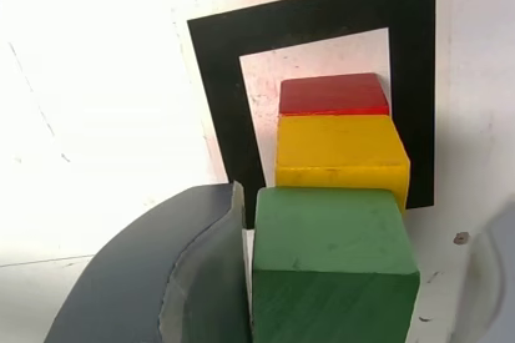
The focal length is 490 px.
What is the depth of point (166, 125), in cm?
22.6
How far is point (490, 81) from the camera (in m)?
0.202
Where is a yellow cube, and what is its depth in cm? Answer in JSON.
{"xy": [326, 151], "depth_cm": 15.3}
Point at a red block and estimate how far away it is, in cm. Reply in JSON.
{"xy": [334, 95], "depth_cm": 18.7}
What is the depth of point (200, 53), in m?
0.205
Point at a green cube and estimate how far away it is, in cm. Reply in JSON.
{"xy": [334, 267], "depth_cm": 11.4}
